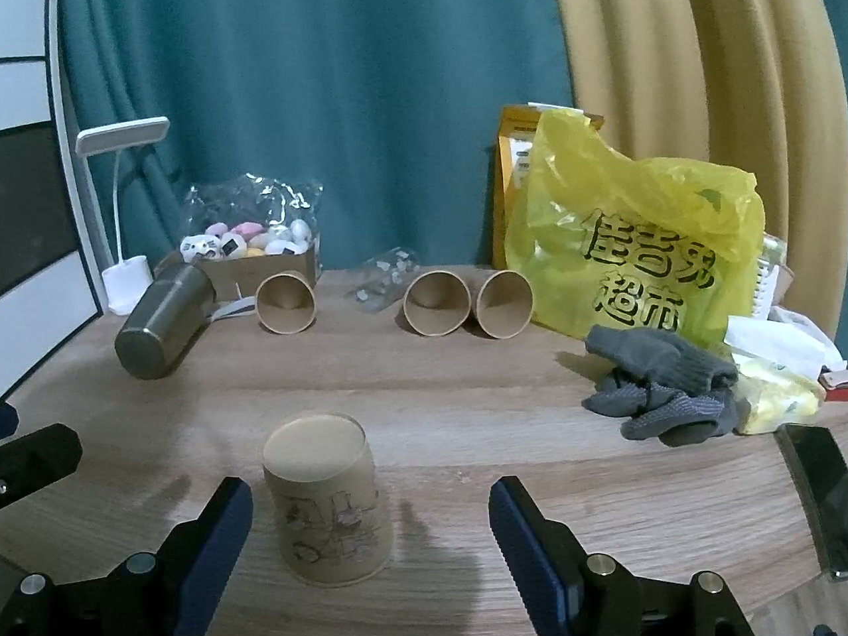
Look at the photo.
(1) How wide do my fingers need to spread to hold the brown paper cup @ (327, 503)?
A: 2 inches B: 1 inch
Solution: A
(2) How far is the white desk lamp @ (127, 285) from where the picture was taken?
A: 39 inches B: 24 inches C: 66 inches
Solution: B
(3) In three-dimensional space, how far apart are the steel tumbler @ (164, 331) and the wooden table @ (443, 397)?
A: 12 inches B: 6 inches
Solution: A
(4) What's the z-distance of the yellow plastic bag @ (636, 251) from the camera?
A: 14 inches B: 8 inches
Solution: A
